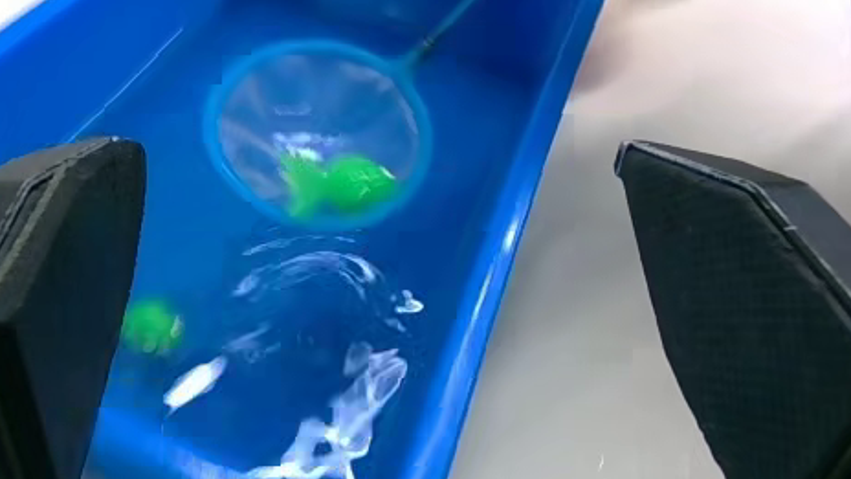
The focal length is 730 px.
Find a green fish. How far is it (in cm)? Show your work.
Pixel: (153, 329)
Edges: (147, 352), (158, 300)
Size in pixels = √((158 − 147)² + (352 − 300)²) = 53 px
True size ≈ 1.8 cm
Depth = focal length × true size / size in pixels = 730 × 1.8 / 53 = 24.8 cm
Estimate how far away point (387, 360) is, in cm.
24.5
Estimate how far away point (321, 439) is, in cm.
22.6
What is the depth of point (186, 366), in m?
0.237
